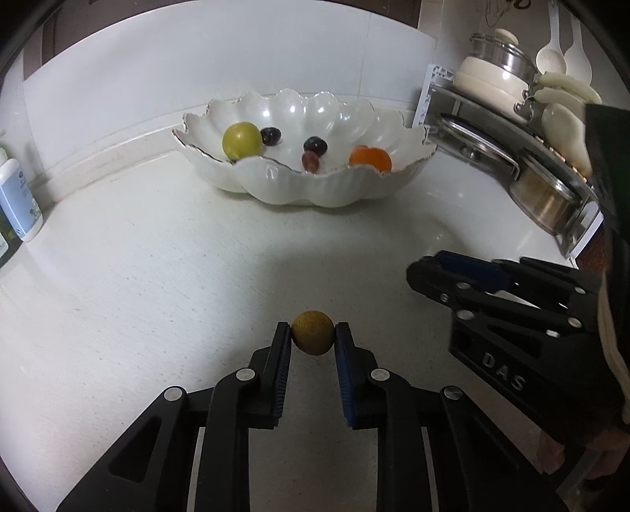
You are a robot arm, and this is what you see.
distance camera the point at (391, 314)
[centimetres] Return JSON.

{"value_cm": 15.8}

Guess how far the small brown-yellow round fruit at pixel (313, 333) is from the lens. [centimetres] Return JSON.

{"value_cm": 11.0}

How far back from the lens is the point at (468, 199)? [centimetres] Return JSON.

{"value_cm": 27.9}

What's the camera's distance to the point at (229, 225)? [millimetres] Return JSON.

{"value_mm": 200}

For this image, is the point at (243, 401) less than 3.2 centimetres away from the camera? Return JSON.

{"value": false}

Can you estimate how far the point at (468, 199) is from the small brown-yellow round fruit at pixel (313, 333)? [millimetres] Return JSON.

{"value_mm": 303}

